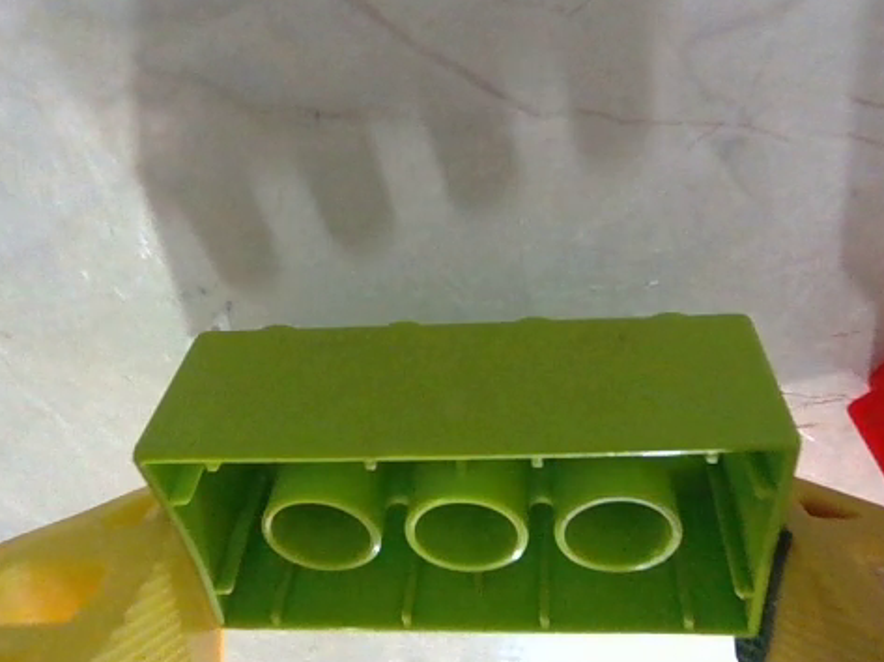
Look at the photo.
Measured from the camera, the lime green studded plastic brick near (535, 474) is 3.2 in away.
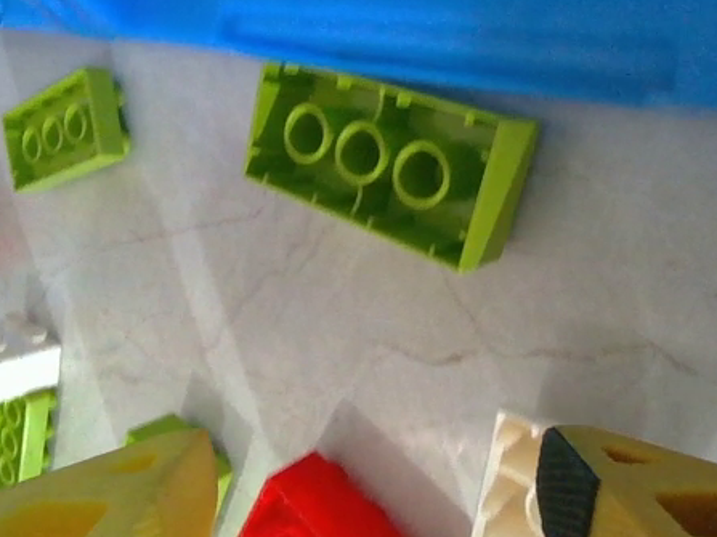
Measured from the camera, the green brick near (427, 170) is 5.3 in away.
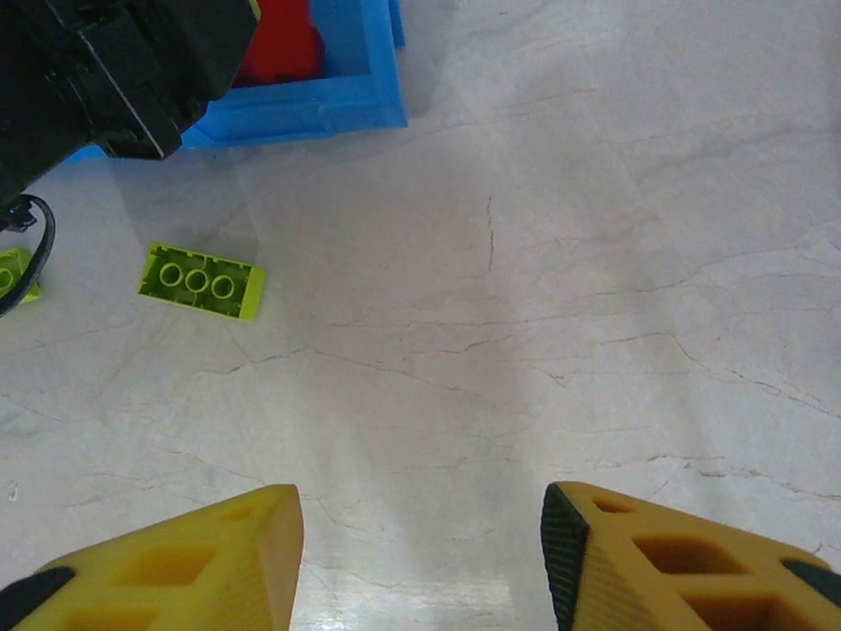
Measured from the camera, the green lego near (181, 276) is 11.4 in away.
